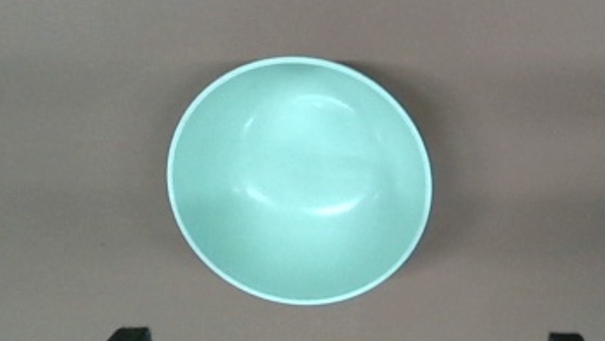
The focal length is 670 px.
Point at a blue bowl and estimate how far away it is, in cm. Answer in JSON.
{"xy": [298, 173], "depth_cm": 38.9}
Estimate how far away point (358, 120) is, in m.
0.376
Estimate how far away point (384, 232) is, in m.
0.370
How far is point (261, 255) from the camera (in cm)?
37.6
